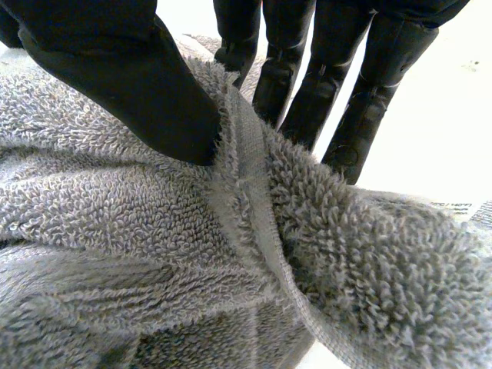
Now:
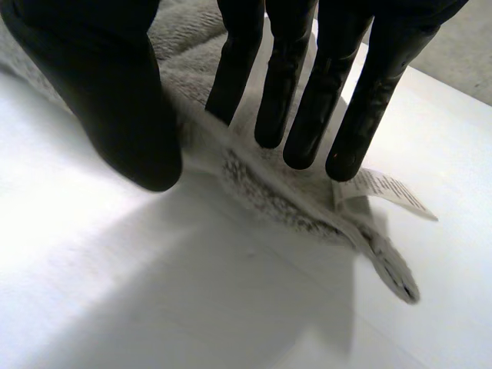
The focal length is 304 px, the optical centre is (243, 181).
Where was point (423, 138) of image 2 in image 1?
[490, 195]
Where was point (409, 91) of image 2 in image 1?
[479, 148]
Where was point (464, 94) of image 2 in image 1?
out of view
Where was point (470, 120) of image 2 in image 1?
out of view
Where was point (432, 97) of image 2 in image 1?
out of view
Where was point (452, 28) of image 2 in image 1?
out of view
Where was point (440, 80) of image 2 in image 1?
out of view
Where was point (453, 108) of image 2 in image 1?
out of view
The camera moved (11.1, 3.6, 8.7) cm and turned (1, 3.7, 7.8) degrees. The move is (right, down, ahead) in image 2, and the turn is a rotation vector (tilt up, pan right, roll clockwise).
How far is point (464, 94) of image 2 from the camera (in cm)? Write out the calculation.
In image 1: out of view, so can't triangulate
Depth by eye: about 50.9 cm
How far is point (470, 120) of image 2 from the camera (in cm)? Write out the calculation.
In image 1: out of view, so can't triangulate
Depth by eye: about 45.6 cm
